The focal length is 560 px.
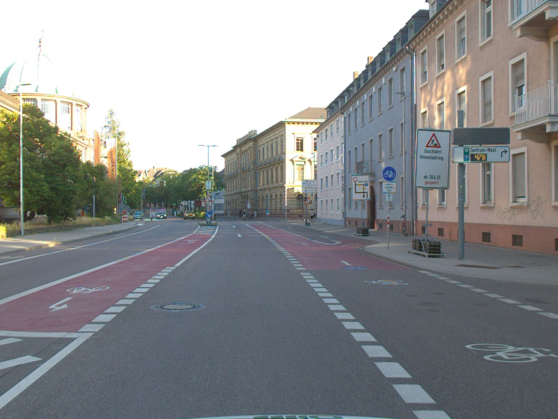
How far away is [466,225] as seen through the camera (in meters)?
27.0

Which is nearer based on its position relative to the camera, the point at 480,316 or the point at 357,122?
the point at 480,316

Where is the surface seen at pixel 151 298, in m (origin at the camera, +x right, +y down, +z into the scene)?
(-2.21, 1.46, 9.75)

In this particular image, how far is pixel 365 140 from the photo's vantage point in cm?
4792

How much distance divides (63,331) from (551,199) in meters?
17.7

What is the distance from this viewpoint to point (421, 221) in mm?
33728

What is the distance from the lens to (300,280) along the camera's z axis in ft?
41.3

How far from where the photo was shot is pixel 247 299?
31.8 feet

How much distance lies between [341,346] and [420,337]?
1122 millimetres

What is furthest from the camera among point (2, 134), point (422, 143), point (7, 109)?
point (7, 109)

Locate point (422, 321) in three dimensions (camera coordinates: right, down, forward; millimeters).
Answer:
(2019, 1495, 7953)

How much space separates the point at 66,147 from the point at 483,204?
2766 centimetres

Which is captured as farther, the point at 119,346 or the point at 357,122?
the point at 357,122

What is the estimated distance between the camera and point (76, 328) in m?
7.27

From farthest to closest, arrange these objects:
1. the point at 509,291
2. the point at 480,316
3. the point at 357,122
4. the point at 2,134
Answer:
1. the point at 357,122
2. the point at 2,134
3. the point at 509,291
4. the point at 480,316

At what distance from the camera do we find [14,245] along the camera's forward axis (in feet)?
84.0

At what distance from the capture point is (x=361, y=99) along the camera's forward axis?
49193 millimetres

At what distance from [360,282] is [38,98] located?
74.0m

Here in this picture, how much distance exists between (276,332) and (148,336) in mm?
1592

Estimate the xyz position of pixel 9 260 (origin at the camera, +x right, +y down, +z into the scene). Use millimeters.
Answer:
(-9042, 1620, 18719)

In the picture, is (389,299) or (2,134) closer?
(389,299)

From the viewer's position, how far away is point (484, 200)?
25273 millimetres

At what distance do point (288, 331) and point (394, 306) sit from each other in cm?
269
